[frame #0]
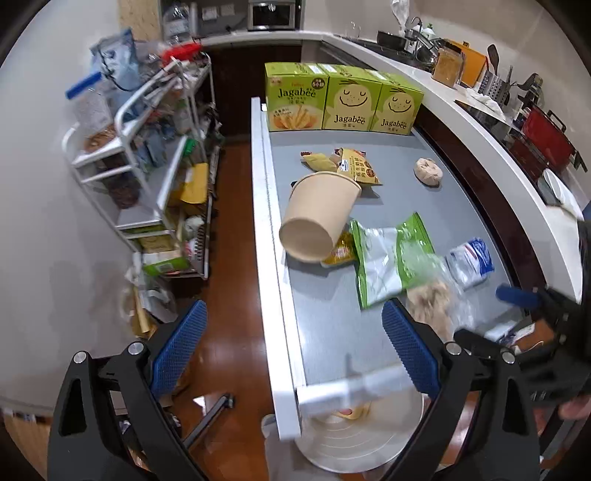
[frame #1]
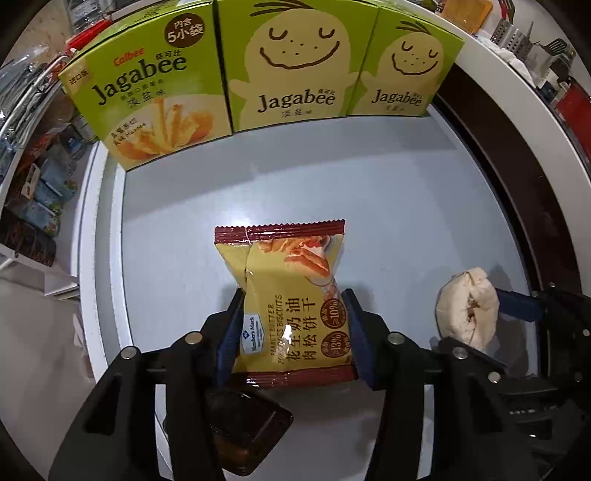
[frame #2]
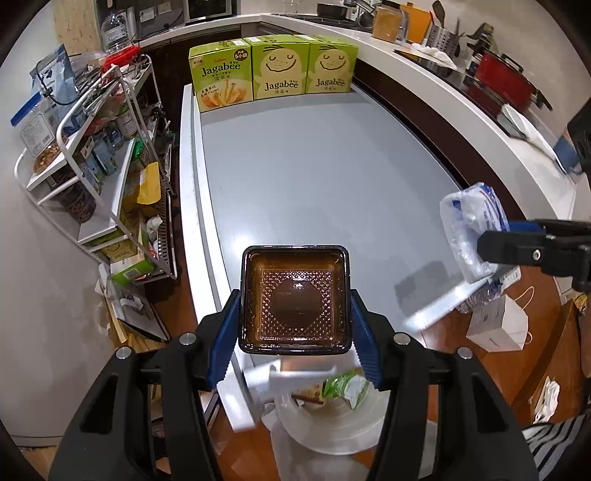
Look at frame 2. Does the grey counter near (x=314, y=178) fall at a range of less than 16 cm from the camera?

No.

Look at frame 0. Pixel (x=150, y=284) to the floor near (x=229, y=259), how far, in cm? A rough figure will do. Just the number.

44

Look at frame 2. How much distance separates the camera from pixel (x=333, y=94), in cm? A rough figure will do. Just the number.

39

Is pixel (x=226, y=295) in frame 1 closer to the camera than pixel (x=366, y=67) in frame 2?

Yes.

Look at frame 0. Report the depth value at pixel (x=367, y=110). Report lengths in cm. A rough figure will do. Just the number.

37

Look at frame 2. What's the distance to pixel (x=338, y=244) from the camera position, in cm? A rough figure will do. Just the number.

22

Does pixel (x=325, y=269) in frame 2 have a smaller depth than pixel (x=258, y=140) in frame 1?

Yes.

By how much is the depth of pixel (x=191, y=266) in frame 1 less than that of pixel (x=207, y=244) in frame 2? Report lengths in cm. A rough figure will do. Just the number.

8

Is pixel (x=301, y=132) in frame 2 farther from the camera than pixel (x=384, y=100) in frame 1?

Yes.

